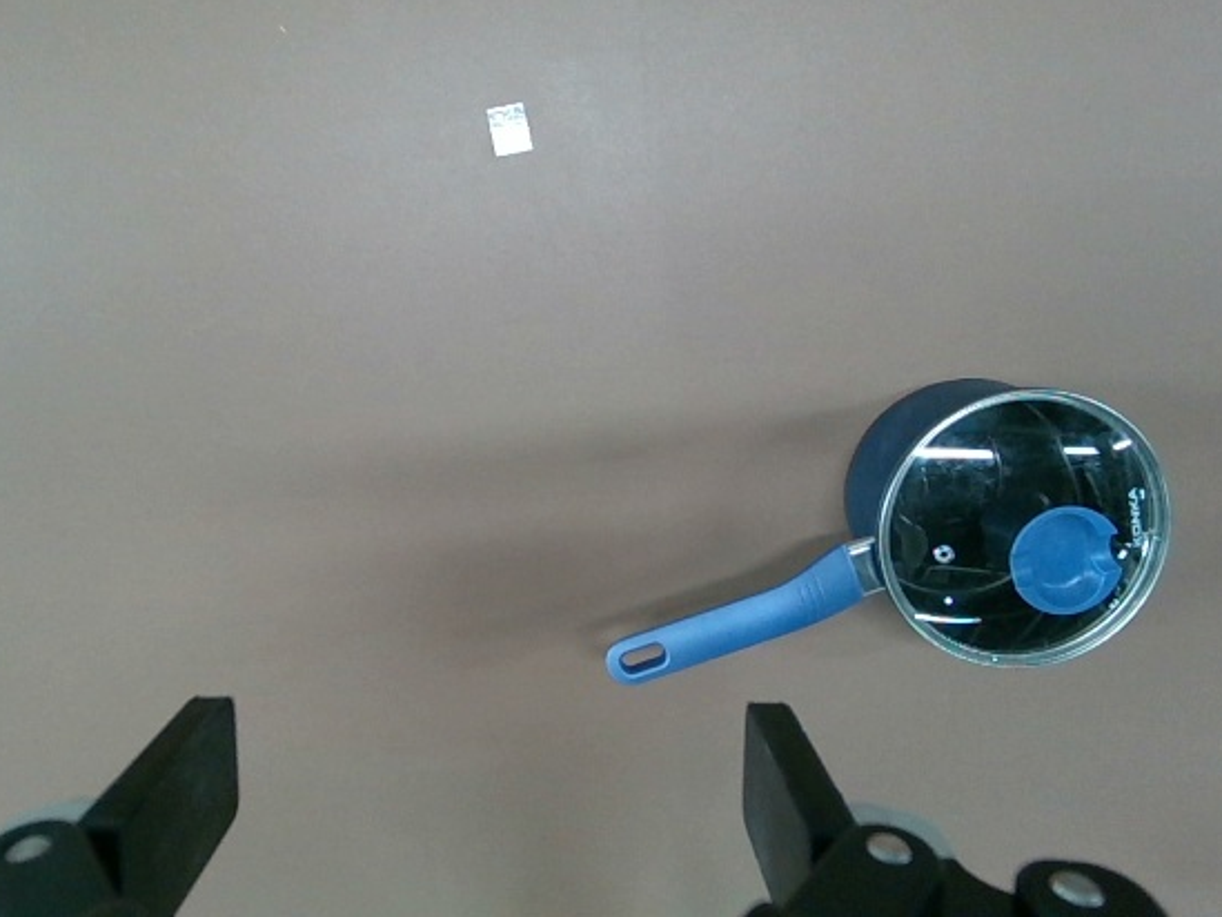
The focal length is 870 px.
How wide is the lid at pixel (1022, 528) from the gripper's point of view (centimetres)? Around 17.1 cm.
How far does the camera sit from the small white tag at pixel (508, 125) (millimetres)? Around 558 mm.
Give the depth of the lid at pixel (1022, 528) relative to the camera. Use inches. Around 19.1 in.
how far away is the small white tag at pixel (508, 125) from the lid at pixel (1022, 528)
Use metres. Around 0.393 m.
